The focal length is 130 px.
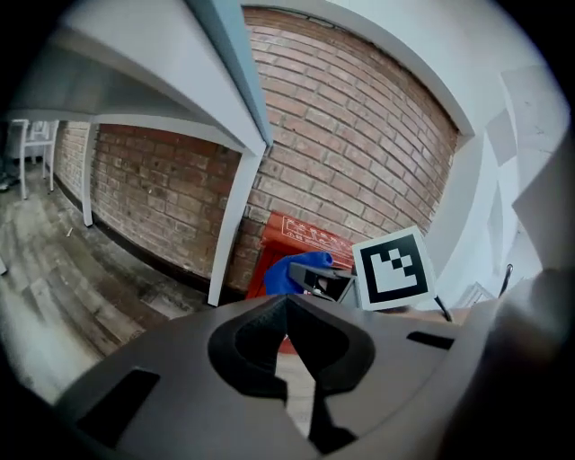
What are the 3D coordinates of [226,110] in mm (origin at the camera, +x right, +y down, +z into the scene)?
(-72, -142, 123)

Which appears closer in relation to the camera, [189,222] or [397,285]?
[397,285]

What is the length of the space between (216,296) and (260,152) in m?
0.607

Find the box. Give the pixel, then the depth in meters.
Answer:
(300, 237), 0.334 meters

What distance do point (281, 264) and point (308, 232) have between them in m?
0.192

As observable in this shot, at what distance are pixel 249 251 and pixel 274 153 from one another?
390mm

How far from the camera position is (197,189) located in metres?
0.452

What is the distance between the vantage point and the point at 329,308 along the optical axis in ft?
0.261

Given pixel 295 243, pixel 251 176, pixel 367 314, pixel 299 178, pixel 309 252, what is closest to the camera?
pixel 367 314

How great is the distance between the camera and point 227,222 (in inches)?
16.78

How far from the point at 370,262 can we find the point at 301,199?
0.405 metres

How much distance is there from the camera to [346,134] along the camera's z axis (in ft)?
1.365

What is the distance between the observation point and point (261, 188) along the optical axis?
468 millimetres

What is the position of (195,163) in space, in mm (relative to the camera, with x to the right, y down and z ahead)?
(-342, -243, 421)

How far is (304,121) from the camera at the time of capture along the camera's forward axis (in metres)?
0.398

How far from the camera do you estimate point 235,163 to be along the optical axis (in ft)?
1.419

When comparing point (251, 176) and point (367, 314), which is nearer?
point (367, 314)

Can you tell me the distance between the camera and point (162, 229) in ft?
1.635
